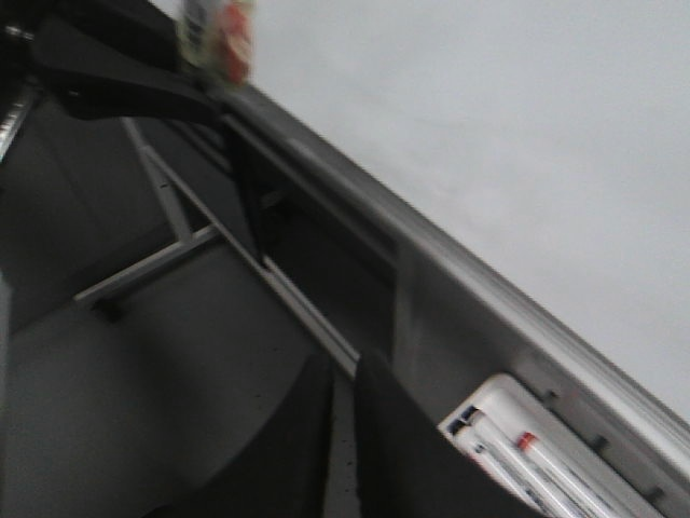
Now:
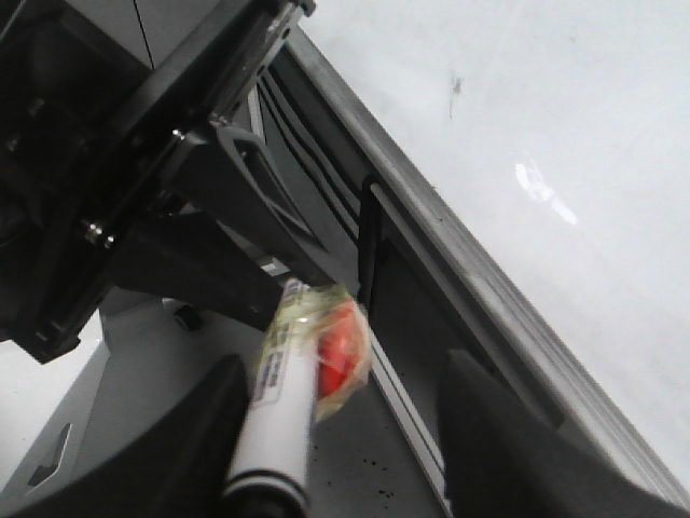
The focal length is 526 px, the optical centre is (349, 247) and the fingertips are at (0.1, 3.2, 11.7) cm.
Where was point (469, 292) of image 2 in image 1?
[289, 153]
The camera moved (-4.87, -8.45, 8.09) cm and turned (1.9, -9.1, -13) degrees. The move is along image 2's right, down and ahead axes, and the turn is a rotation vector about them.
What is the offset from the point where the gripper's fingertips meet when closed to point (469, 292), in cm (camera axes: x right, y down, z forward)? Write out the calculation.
Match in image 1: (289, 153)
Lens distortion: small
Without the rotation = (289, 153) rotated by (-1.9, 9.1, 13) degrees = (393, 169)
Shift in y = 169 - 292 = -123 px
Pixels from centre = 169 - 247 = -78 px
Depth = (focal length * move down - pixels from centre * move ahead) / shift = (526 * (-8.45) - (-78) * 8.09) / (-123) = (-4444.7 - (-631.02)) / (-123) = -3813.68 / (-123) = 31.0 cm
Right of the camera = (x - centre x) * depth / focal length = (469 - 349) * 31.0 / 526 = 7.1 cm
Down from the camera = (y - centre y) * depth / focal length = (292 - 247) * 31.0 / 526 = 2.7 cm
Offset = (right, down, depth) - fingertips = (7.1, 2.7, 31.0) - (0.1, 3.2, 11.7) = (7.0, -0.5, 19.3) cm
Between the fingers? no
